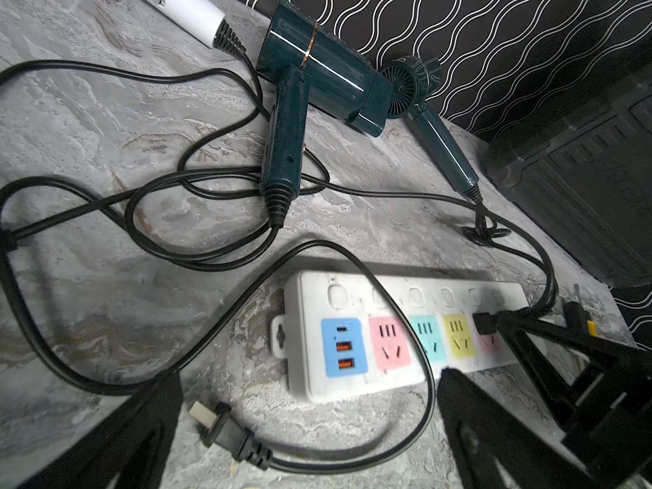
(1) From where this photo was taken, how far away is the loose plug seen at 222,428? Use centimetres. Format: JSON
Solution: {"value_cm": 14}
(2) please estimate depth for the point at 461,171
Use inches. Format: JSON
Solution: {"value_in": 15}
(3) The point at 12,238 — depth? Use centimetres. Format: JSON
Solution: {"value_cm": 13}
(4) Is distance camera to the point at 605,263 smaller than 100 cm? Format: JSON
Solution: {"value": true}
